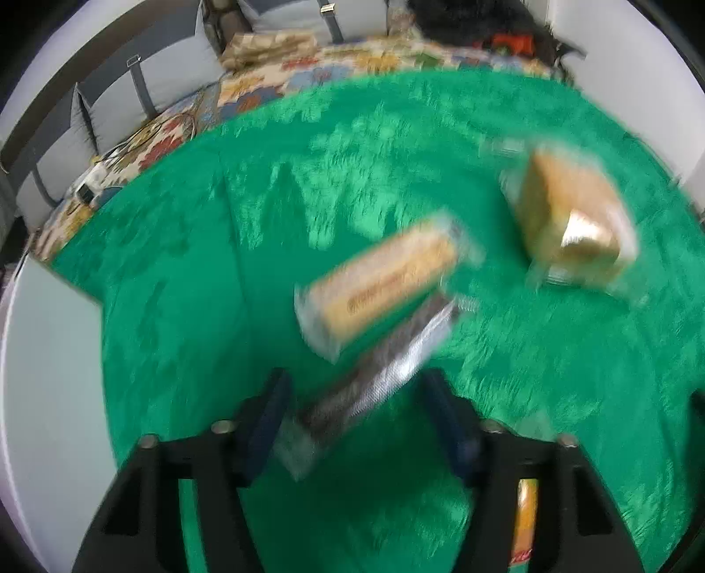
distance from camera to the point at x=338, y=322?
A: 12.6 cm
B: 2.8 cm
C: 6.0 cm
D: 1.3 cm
A
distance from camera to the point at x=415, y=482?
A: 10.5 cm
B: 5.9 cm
A
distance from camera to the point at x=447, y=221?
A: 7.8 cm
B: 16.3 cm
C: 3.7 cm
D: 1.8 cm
B
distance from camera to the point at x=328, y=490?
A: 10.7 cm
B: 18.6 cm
A
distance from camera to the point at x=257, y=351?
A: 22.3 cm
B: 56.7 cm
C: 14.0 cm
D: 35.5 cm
C
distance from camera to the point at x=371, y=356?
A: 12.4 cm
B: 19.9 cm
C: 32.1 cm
A
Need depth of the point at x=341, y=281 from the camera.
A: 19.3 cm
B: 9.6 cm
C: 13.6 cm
C
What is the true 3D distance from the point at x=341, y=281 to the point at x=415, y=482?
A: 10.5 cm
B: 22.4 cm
A
